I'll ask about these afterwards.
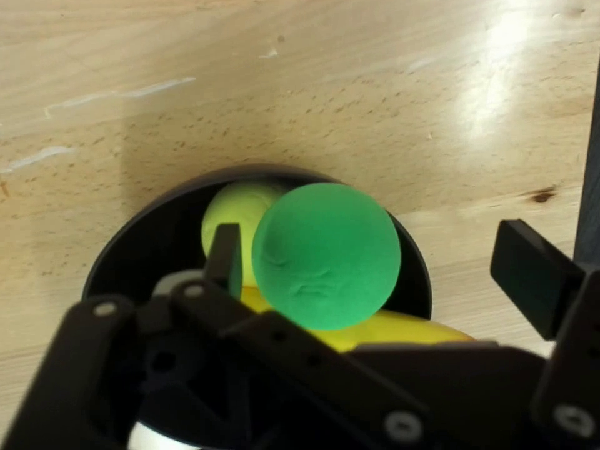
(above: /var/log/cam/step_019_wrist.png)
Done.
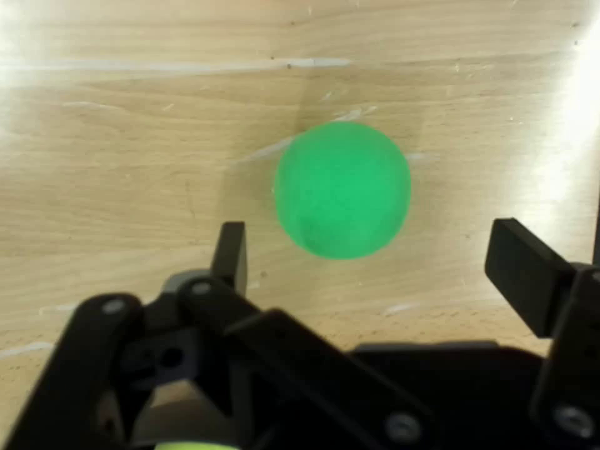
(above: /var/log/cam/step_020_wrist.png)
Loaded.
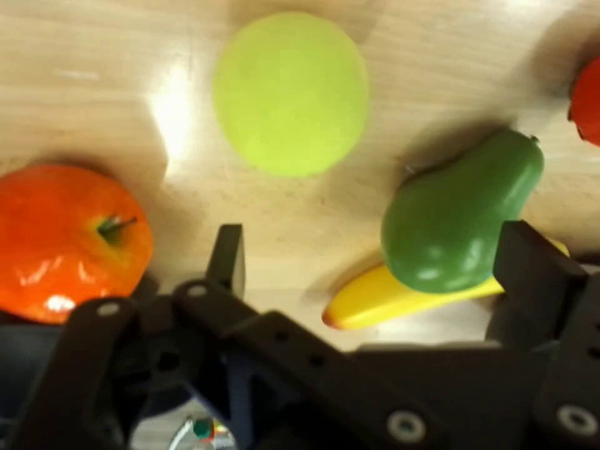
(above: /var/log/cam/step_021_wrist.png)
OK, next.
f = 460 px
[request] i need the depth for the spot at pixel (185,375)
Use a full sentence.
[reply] The distance between the lens and the spot at pixel (185,375) is 10.4 cm.
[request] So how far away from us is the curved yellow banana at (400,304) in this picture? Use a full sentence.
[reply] Measured from the camera, the curved yellow banana at (400,304) is 29.0 cm away.
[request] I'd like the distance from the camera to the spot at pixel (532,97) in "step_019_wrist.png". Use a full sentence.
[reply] The range from the camera to the spot at pixel (532,97) in "step_019_wrist.png" is 28.5 cm.
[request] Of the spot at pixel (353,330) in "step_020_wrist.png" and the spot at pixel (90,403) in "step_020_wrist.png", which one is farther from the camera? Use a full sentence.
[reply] Comparing the spot at pixel (353,330) in "step_020_wrist.png" and the spot at pixel (90,403) in "step_020_wrist.png", the more distant object is the spot at pixel (353,330) in "step_020_wrist.png".
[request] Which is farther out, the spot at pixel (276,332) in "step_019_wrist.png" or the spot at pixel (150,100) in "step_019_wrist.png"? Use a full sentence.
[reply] Seen from the camera, of the spot at pixel (276,332) in "step_019_wrist.png" and the spot at pixel (150,100) in "step_019_wrist.png" the further one is the spot at pixel (150,100) in "step_019_wrist.png".
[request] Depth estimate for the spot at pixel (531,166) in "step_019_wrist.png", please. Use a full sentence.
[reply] Relative to the camera, the spot at pixel (531,166) in "step_019_wrist.png" sits at a depth of 30.5 cm.
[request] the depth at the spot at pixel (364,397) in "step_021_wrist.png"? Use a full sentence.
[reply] The distance between the lens and the spot at pixel (364,397) in "step_021_wrist.png" is 7.2 cm.
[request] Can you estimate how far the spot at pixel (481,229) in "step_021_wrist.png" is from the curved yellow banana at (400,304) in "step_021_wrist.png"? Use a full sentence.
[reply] Taking depth into account, the curved yellow banana at (400,304) in "step_021_wrist.png" and the spot at pixel (481,229) in "step_021_wrist.png" are 10.0 cm apart.
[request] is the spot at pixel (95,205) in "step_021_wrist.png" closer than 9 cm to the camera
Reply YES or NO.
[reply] NO
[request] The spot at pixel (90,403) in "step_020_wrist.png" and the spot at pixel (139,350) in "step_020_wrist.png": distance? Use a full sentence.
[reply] The distance separating the spot at pixel (90,403) in "step_020_wrist.png" and the spot at pixel (139,350) in "step_020_wrist.png" is roughly 2.2 cm.
